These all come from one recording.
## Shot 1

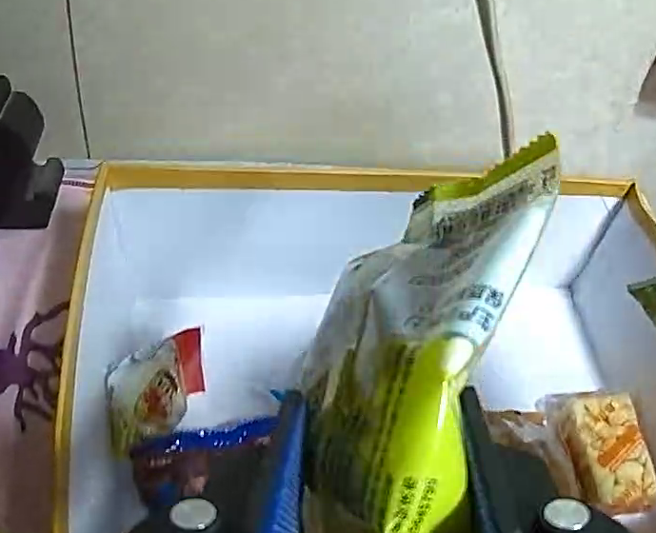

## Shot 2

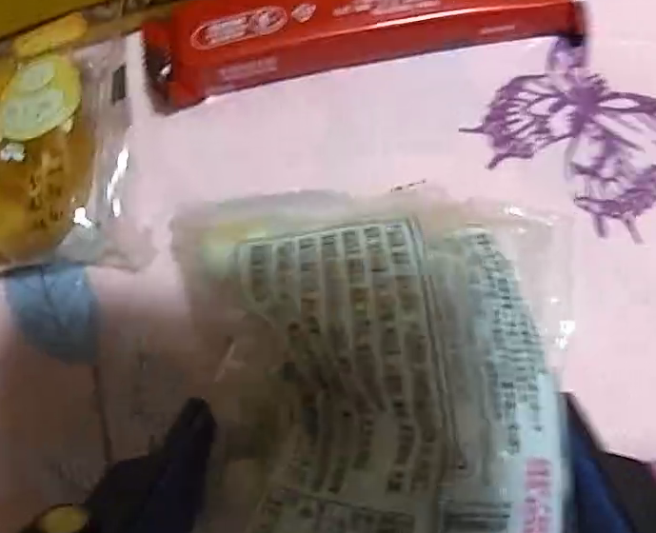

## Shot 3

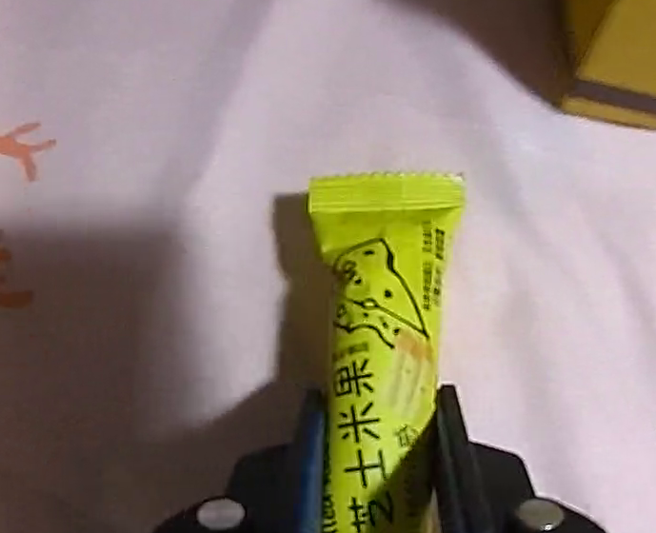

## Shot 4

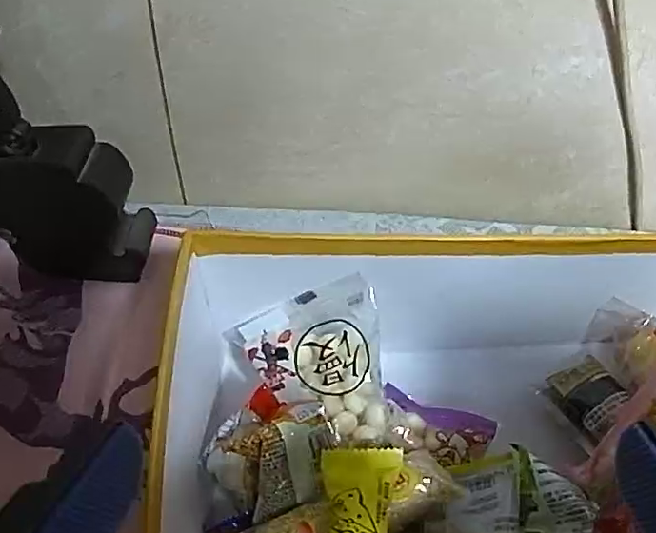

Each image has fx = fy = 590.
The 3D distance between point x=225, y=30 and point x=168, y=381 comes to 0.22 m.
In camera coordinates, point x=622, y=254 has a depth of 0.28 m.
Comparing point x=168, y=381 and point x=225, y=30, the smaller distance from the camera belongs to point x=168, y=381.
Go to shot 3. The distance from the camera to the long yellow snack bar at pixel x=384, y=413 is 0.10 m.
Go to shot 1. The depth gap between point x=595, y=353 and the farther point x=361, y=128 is 0.08 m.
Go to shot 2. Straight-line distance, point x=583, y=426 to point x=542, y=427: 0.02 m.
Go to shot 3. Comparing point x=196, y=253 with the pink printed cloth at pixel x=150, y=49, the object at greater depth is the pink printed cloth at pixel x=150, y=49.
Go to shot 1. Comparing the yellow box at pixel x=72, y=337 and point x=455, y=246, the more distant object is the yellow box at pixel x=72, y=337.
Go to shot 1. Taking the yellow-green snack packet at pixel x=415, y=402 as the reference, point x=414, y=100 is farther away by 0.36 m.
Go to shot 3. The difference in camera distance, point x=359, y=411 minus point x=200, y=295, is -0.03 m.
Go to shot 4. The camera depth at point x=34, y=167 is 0.32 m.
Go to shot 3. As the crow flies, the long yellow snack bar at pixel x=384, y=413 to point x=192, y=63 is 0.12 m.
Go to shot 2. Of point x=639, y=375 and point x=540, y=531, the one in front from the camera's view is point x=540, y=531.
